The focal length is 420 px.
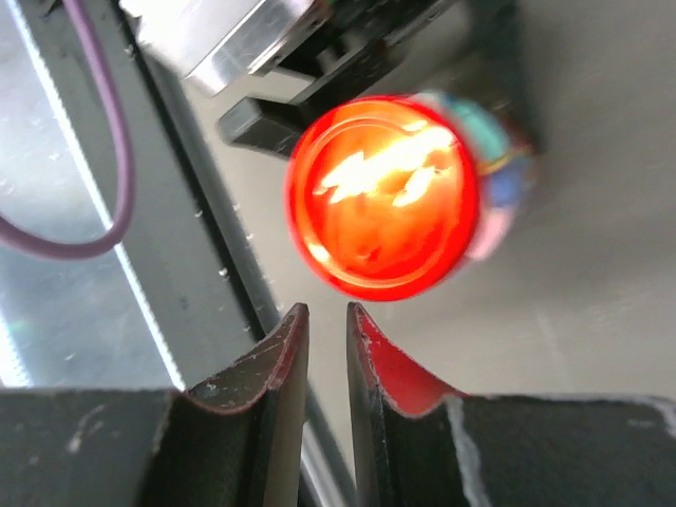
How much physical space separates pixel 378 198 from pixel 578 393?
0.628 feet

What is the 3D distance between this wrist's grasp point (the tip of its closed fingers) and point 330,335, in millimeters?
165

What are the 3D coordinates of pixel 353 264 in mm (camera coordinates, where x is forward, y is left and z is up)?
(128, -5, -2)

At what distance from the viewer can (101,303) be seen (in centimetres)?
45.1

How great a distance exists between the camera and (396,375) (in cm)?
8.6

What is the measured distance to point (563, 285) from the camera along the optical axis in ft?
0.73

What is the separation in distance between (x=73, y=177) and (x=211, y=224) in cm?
18.8

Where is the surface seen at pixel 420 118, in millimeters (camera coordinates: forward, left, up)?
(111, -22, 37)

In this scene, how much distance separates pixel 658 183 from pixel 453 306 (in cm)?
12.1

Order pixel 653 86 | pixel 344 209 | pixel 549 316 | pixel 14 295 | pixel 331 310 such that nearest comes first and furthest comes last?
pixel 344 209, pixel 653 86, pixel 549 316, pixel 331 310, pixel 14 295

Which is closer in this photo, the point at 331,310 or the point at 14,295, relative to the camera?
the point at 331,310

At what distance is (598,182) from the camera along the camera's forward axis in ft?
0.67

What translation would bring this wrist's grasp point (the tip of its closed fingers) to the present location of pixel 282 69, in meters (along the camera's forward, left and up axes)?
(0.035, 0.021, 0.104)

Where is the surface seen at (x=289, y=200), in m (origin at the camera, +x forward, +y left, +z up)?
(0.136, 0.016, 0.019)

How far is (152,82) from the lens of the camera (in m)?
0.35

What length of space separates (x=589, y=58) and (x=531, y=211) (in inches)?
3.02

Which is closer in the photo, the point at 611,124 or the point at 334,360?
the point at 611,124

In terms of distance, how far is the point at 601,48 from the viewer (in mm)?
191

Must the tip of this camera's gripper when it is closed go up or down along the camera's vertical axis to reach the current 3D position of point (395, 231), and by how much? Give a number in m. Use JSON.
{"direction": "up", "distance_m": 0.027}

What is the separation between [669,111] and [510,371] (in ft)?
0.51

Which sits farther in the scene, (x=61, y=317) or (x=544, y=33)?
(x=61, y=317)

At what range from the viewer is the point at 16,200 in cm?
49.2

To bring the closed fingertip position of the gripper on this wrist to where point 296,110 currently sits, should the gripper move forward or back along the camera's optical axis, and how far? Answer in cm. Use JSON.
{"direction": "forward", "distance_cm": 4.2}

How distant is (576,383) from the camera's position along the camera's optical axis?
231mm

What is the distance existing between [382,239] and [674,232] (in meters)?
0.16

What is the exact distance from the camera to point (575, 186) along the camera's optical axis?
20.9cm

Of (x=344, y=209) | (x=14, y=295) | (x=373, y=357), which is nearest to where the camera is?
(x=373, y=357)
